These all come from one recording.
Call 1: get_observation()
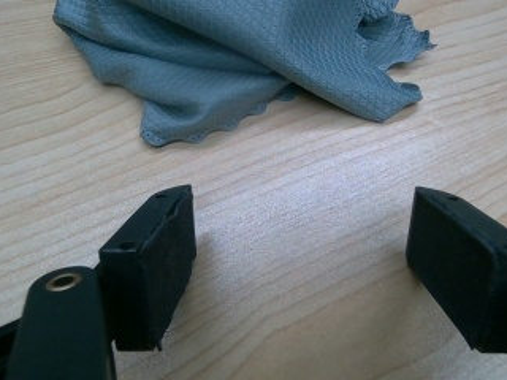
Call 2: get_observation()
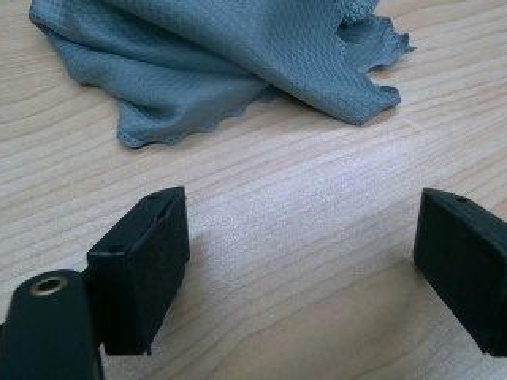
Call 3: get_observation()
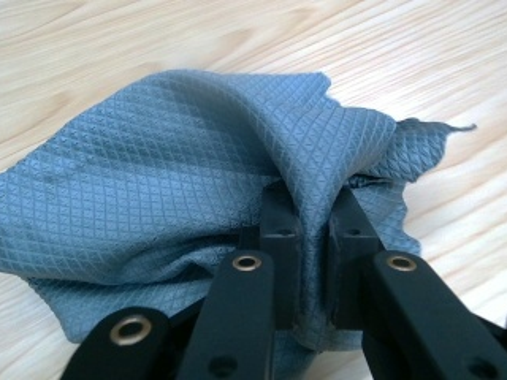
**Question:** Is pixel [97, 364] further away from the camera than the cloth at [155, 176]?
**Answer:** no

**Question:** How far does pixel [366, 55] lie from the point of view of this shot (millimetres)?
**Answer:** The distance from the camera to pixel [366, 55] is 167 mm.

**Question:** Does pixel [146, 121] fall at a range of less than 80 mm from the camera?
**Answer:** no

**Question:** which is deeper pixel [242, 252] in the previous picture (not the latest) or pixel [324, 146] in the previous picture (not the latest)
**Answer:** Of the two, pixel [242, 252] in the previous picture (not the latest) and pixel [324, 146] in the previous picture (not the latest), the farther is pixel [324, 146] in the previous picture (not the latest).

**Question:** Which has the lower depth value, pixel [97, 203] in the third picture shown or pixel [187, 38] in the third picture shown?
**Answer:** Measured from the camera, the closer of pixel [97, 203] in the third picture shown and pixel [187, 38] in the third picture shown is pixel [97, 203] in the third picture shown.

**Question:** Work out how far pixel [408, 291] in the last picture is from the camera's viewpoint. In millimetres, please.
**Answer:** The camera sees pixel [408, 291] in the last picture at a depth of 60 mm.

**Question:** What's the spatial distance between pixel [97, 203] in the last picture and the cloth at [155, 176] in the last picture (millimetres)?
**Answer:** The actual distance between pixel [97, 203] in the last picture and the cloth at [155, 176] in the last picture is close to 22 mm.

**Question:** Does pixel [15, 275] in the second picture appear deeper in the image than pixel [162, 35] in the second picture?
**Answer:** no

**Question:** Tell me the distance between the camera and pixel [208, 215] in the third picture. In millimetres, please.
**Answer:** The photo places pixel [208, 215] in the third picture at a depth of 99 mm.

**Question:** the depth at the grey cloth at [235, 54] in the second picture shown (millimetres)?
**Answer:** The distance from the camera to the grey cloth at [235, 54] in the second picture shown comes out to 120 mm.

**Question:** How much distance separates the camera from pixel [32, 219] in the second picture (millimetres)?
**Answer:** From the lens, pixel [32, 219] in the second picture is about 113 mm away.

